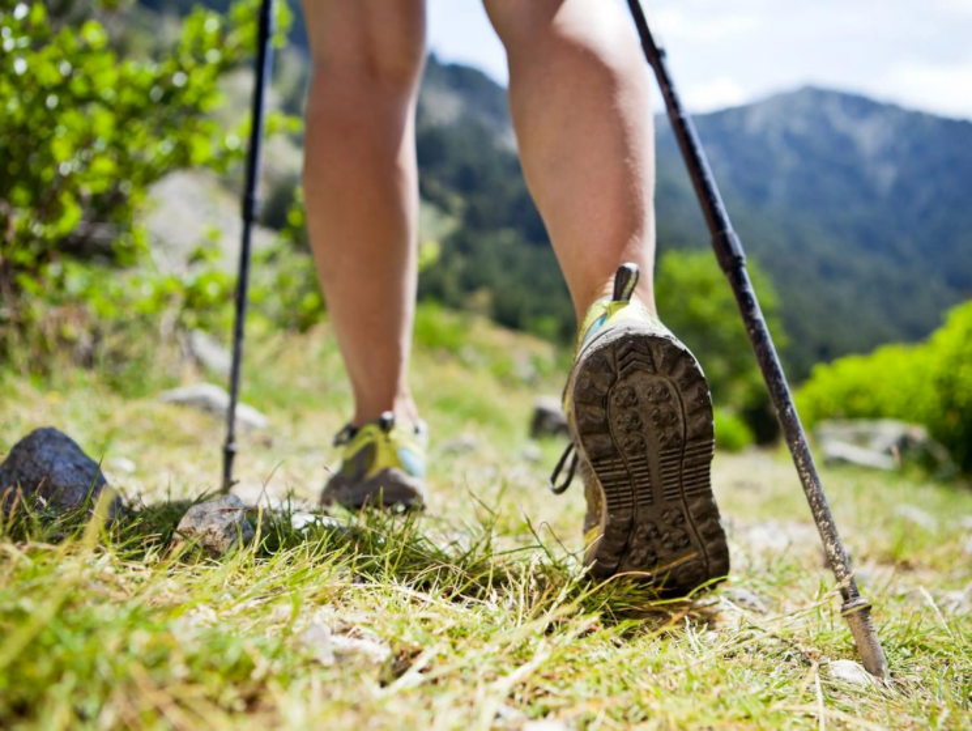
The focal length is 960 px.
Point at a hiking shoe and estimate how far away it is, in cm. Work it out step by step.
Location: (643, 447)
Edges: (619, 270), (669, 594)
Apparent size = sqrt((669 - 619)^2 + (594 - 270)^2) = 328 px
Actual size: about 26.5 cm
Depth = focal length * actual size / apparent size = 960 * 26.5 / 328 = 77.6 cm
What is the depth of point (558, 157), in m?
0.82
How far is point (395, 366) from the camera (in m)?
0.91
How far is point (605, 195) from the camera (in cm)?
80.2
